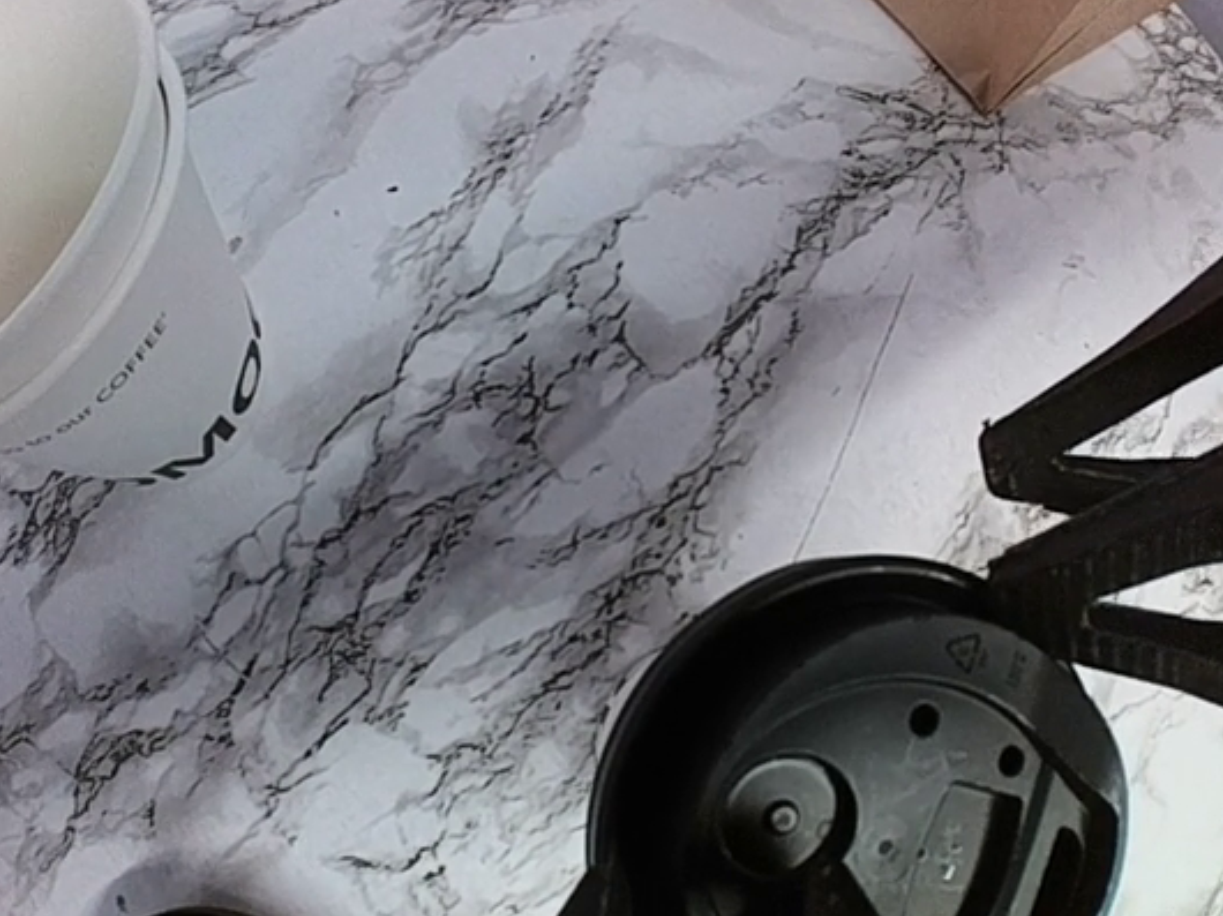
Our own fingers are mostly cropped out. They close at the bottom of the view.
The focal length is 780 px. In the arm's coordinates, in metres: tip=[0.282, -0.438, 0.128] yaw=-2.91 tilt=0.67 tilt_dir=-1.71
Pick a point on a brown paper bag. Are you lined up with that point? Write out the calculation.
Brown paper bag: pixel (1004, 1)
Going straight down, the gripper lands at: (716, 894)
Gap right in the picture: about 0.142 m
Gap up in the picture: about 0.265 m
Picture right, in the arm's axes = (cos(yaw), sin(yaw)) = (cos(-2.91), sin(-2.91)) = (-0.973, -0.230)
Picture up, in the arm's axes = (-sin(yaw), cos(yaw)) = (0.230, -0.973)
Move = gap right * picture right + gap up * picture up = 0.142 * (-0.973, -0.230) + 0.265 * (0.230, -0.973) = (-0.077, -0.291) m
Target = tip + move = (0.282, -0.438) + (-0.077, -0.291) = (0.205, -0.729) m
Length of the move = sqrt((-0.077)^2 + (-0.291)^2) = 0.301 m
Lined up (within 0.02 m)? 0.301 >= 0.02, so no
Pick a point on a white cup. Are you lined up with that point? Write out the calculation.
White cup: pixel (137, 358)
Going straight down, the gripper lands at: (716, 894)
Gap right in the picture: about -0.096 m
Gap up in the picture: about 0.079 m
Picture right, in the arm's axes = (cos(yaw), sin(yaw)) = (cos(-2.91), sin(-2.91)) = (-0.973, -0.230)
Picture up, in the arm's axes = (-sin(yaw), cos(yaw)) = (0.230, -0.973)
Move = gap right * picture right + gap up * picture up = -0.096 * (-0.973, -0.230) + 0.079 * (0.230, -0.973) = (0.112, -0.055) m
Target = tip + move = (0.282, -0.438) + (0.112, -0.055) = (0.394, -0.493) m
Length of the move = sqrt(0.112^2 + (-0.055)^2) = 0.125 m
Lined up (within 0.02 m)? 0.125 >= 0.02, so no
